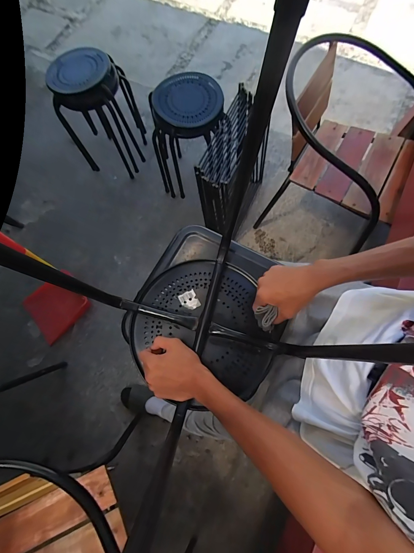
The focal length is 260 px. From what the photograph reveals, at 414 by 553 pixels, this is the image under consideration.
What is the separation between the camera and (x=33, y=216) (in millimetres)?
1494

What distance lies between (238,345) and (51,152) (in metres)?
1.702

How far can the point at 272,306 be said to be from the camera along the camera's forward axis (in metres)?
0.448

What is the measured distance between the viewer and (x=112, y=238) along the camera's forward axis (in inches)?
54.52

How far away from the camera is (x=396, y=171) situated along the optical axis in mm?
965

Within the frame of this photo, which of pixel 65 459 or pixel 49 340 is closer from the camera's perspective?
pixel 65 459

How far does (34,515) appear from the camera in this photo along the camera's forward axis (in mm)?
729

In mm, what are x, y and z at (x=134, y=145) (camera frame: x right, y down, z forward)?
(-379, -687, 1365)

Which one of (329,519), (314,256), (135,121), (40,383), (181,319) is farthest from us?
(135,121)

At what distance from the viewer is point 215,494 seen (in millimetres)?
1036

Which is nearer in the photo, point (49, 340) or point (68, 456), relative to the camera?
point (68, 456)

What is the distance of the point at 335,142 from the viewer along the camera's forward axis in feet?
3.626

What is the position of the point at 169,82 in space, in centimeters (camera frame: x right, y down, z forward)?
(-15.8, -81.6, 109.9)

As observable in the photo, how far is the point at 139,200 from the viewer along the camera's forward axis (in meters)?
1.518

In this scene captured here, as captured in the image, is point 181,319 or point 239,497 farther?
point 239,497

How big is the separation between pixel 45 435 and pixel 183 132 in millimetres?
1377

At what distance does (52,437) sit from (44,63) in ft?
7.718

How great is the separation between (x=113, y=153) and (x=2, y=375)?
1.321 metres

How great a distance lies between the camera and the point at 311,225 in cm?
142.7

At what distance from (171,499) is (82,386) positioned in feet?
2.035

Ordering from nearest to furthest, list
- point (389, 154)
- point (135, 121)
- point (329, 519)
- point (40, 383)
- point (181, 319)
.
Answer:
1. point (329, 519)
2. point (181, 319)
3. point (389, 154)
4. point (40, 383)
5. point (135, 121)

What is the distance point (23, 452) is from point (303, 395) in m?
1.198

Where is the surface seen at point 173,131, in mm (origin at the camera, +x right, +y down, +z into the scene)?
(-135, -578, 1039)
